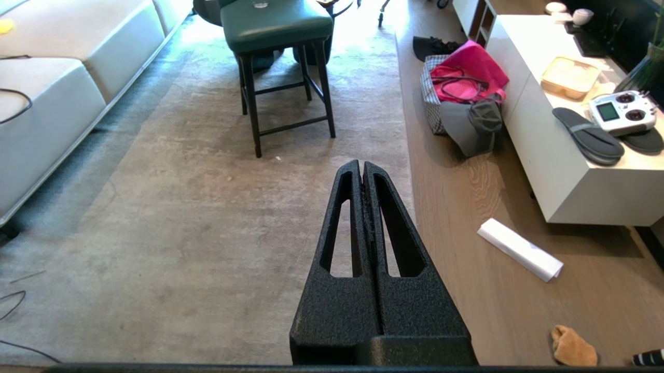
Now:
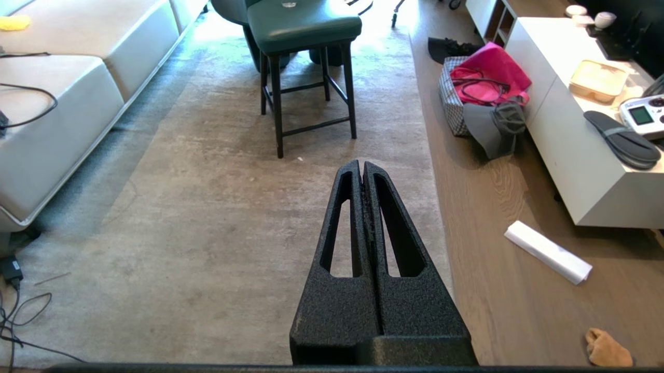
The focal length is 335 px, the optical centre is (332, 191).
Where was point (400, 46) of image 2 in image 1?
[386, 45]
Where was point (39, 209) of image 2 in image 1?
[15, 208]
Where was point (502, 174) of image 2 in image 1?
[480, 172]
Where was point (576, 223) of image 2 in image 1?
[547, 220]
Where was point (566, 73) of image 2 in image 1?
[538, 70]
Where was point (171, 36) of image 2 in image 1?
[156, 37]
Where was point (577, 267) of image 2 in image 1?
[548, 264]
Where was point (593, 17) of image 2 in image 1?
[571, 14]
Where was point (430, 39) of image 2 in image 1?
[415, 38]
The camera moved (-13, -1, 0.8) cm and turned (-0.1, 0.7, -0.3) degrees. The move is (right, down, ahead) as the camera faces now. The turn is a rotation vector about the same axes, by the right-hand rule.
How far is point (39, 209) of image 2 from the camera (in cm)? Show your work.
In image 1: (15, 208)
Lens distortion: small
Without the rotation = (15, 208) rotated by (0.1, -0.7, 0.3) degrees = (7, 206)
Parallax in x = 7 - 39 = -32 px
Pixels from centre = 7 - 332 = -325 px
Depth = (focal length * move right - pixels from centre * move ahead) / parallax = (335 * (-13) - (-325) * 0.8) / (-32) = (-4355 - (-260)) / (-32) = -4095 / (-32) = 128.0 cm
